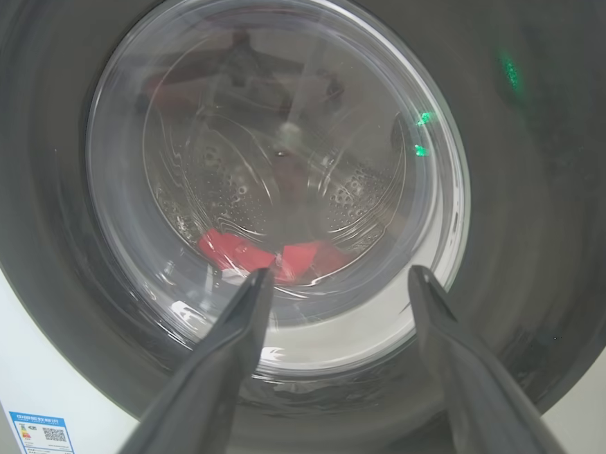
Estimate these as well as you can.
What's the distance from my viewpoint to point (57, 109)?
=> Roughly 27.6 centimetres.
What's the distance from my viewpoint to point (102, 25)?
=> Roughly 25.4 centimetres.
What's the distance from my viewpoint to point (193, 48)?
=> Roughly 29.1 centimetres.
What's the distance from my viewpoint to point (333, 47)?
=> Roughly 28.7 centimetres.
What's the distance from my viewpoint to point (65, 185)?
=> Roughly 30.4 centimetres.
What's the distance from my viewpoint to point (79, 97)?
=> Roughly 28.1 centimetres.
